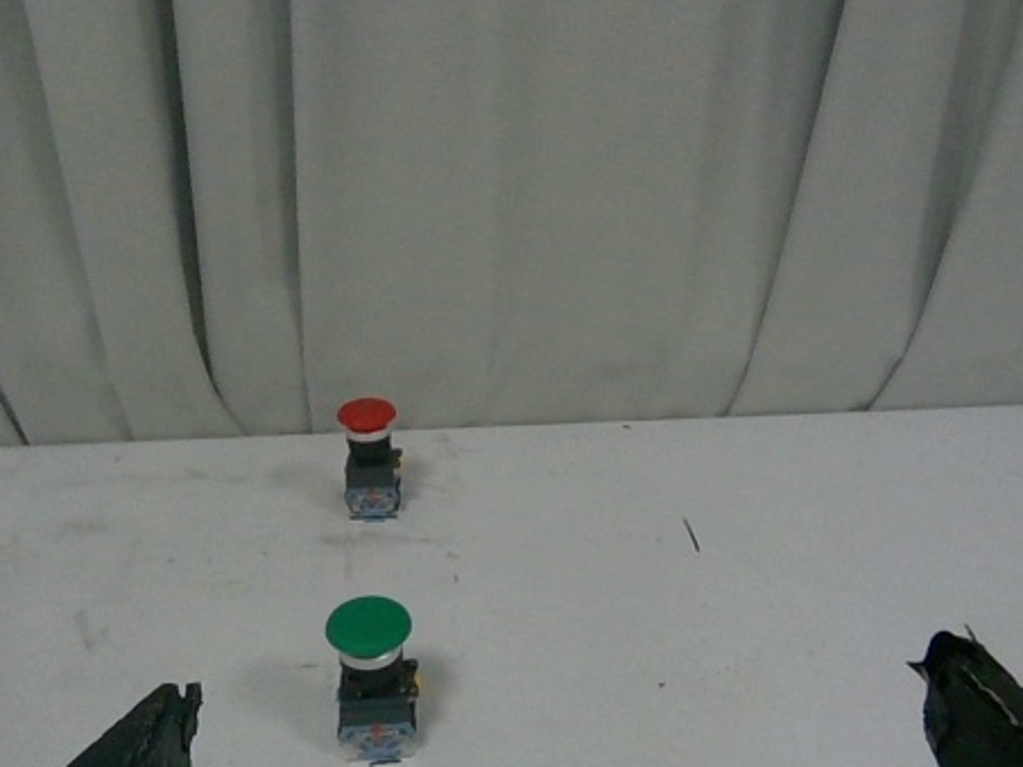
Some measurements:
The green-capped button near 367,627 is approximately 3.6 cm in width.
The camera is separated from the green-capped button near 367,627 by 40.6 cm.
The estimated depth of the red-capped button near 363,417 from the camera is 58.1 cm.
Measured point to point, the green-capped button near 367,627 and the red-capped button near 363,417 are 20.7 cm apart.
